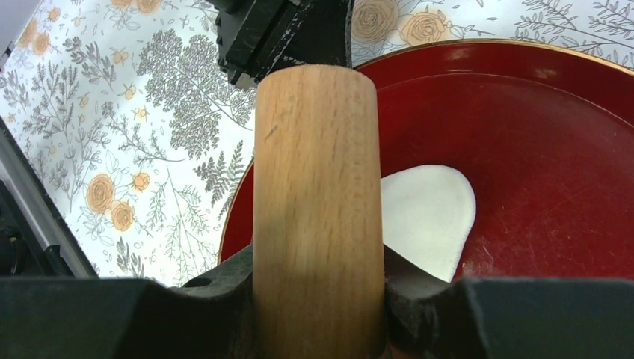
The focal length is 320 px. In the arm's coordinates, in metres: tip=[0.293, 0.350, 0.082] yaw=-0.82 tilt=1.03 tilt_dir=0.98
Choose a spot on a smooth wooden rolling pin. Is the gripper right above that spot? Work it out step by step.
Smooth wooden rolling pin: at (318, 241)
Going straight down, the gripper lands at: (360, 221)
Error right in the picture ≈ 0.026 m (measured in the arm's xy plane; from this camera angle, the point appears left of the landing spot)
Error up in the picture ≈ -0.003 m
Picture right, in the arm's axes = (cos(yaw), sin(yaw)) = (cos(-0.82), sin(-0.82)) = (0.682, -0.731)
Picture up, in the arm's axes = (-sin(yaw), cos(yaw)) = (0.731, 0.682)
Move = error right · picture right + error up · picture up = 0.026 · (0.682, -0.731) + (-0.003) · (0.731, 0.682) = (0.016, -0.021) m
Target = tip + move = (0.293, 0.350) + (0.016, -0.021) = (0.309, 0.329) m
Distance to move = √(0.016² + (-0.021)²) = 0.026 m
Lined up (within 0.02 m)? 0.026 ≥ 0.02, so no
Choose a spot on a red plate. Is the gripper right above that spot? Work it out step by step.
Red plate: at (511, 111)
Going straight down, the gripper lands at: (360, 221)
Error right in the picture ≈ 0.097 m
Error up in the picture ≈ 0.068 m
Picture right, in the arm's axes = (cos(yaw), sin(yaw)) = (cos(-0.82), sin(-0.82)) = (0.682, -0.731)
Picture up, in the arm's axes = (-sin(yaw), cos(yaw)) = (0.731, 0.682)
Move = error right · picture right + error up · picture up = 0.097 · (0.682, -0.731) + 0.068 · (0.731, 0.682) = (0.116, -0.025) m
Target = tip + move = (0.293, 0.350) + (0.116, -0.025) = (0.409, 0.325) m
Distance to move = √(0.116² + (-0.025)²) = 0.119 m
Lined up (within 0.02 m)? 0.119 ≥ 0.02, so no
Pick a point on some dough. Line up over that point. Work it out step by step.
Dough: at (428, 197)
Going straight down, the gripper lands at: (360, 221)
Error right in the picture ≈ 0.045 m
Error up in the picture ≈ 0.015 m
Picture right, in the arm's axes = (cos(yaw), sin(yaw)) = (cos(-0.82), sin(-0.82)) = (0.682, -0.731)
Picture up, in the arm's axes = (-sin(yaw), cos(yaw)) = (0.731, 0.682)
Move = error right · picture right + error up · picture up = 0.045 · (0.682, -0.731) + 0.015 · (0.731, 0.682) = (0.042, -0.023) m
Target = tip + move = (0.293, 0.350) + (0.042, -0.023) = (0.335, 0.327) m
Distance to move = √(0.042² + (-0.023)²) = 0.048 m
Lined up to begin with (within 0.02 m)? 0.048 ≥ 0.02, so no
